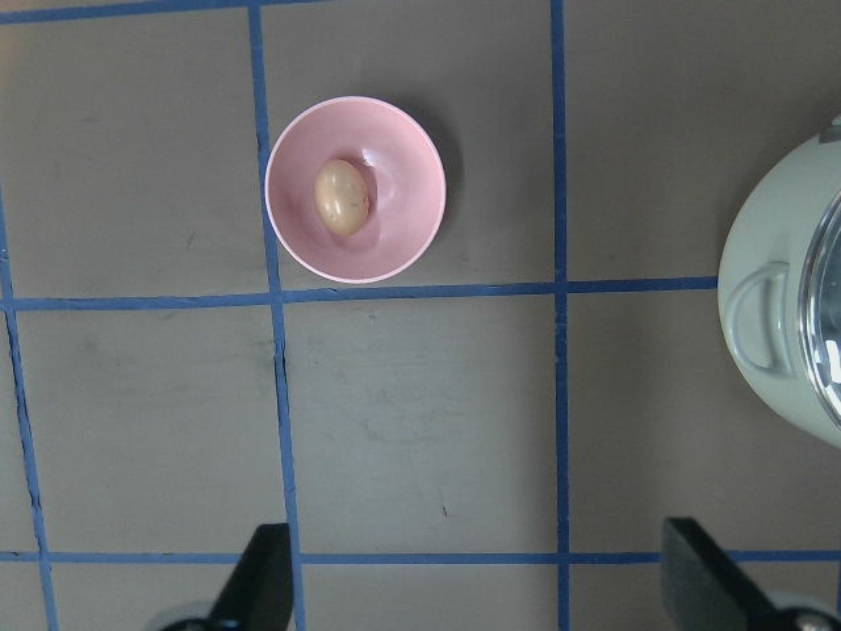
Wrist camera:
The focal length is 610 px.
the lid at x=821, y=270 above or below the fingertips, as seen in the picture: above
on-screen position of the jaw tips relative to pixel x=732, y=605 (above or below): above
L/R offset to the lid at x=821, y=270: right 22cm
